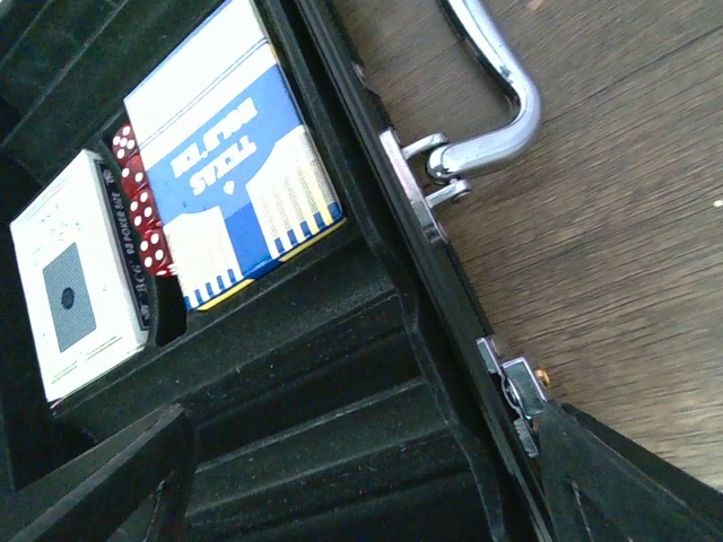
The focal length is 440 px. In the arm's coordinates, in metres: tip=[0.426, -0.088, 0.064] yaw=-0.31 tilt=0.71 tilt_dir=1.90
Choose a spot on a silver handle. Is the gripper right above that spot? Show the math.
Silver handle: at (490, 151)
Spot straight below the gripper: (427, 400)
Gap right in the image ~ 0.023 m
Gap up in the image ~ 0.067 m
Image right, in the arm's axes = (cos(yaw), sin(yaw)) = (cos(-0.31), sin(-0.31)) = (0.952, -0.305)
Image up, in the arm's axes = (-sin(yaw), cos(yaw)) = (0.305, 0.952)
Move = gap right * image right + gap up * image up = 0.023 * (0.952, -0.305) + 0.067 * (0.305, 0.952) = (0.042, 0.057) m
Target = tip + move = (0.426, -0.088) + (0.042, 0.057) = (0.468, -0.031) m
Distance to move = sqrt(0.042**2 + 0.057**2) = 0.071 m
Lined up (within 0.02 m)? 0.071 >= 0.02, so no
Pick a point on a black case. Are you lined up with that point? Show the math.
Black case: at (342, 398)
Spot straight below the gripper: (427, 400)
Gap right in the image ~ -0.029 m
Gap up in the image ~ -0.001 m
Image right, in the arm's axes = (cos(yaw), sin(yaw)) = (cos(-0.31), sin(-0.31)) = (0.952, -0.305)
Image up, in the arm's axes = (-sin(yaw), cos(yaw)) = (0.305, 0.952)
Move = gap right * image right + gap up * image up = -0.029 * (0.952, -0.305) + (-0.001) * (0.305, 0.952) = (-0.028, 0.008) m
Target = tip + move = (0.426, -0.088) + (-0.028, 0.008) = (0.398, -0.080) m
Distance to move = sqrt((-0.028)**2 + 0.008**2) = 0.029 m
Lined up (within 0.02 m)? 0.029 >= 0.02, so no
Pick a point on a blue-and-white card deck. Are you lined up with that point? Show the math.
Blue-and-white card deck: at (242, 189)
Spot straight below the gripper: (427, 400)
Gap right in the image ~ -0.052 m
Gap up in the image ~ 0.065 m
Image right, in the arm's axes = (cos(yaw), sin(yaw)) = (cos(-0.31), sin(-0.31)) = (0.952, -0.305)
Image up, in the arm's axes = (-sin(yaw), cos(yaw)) = (0.305, 0.952)
Move = gap right * image right + gap up * image up = -0.052 * (0.952, -0.305) + 0.065 * (0.305, 0.952) = (-0.030, 0.078) m
Target = tip + move = (0.426, -0.088) + (-0.030, 0.078) = (0.396, -0.010) m
Distance to move = sqrt((-0.030)**2 + 0.078**2) = 0.084 m
Lined up (within 0.02 m)? 0.084 >= 0.02, so no
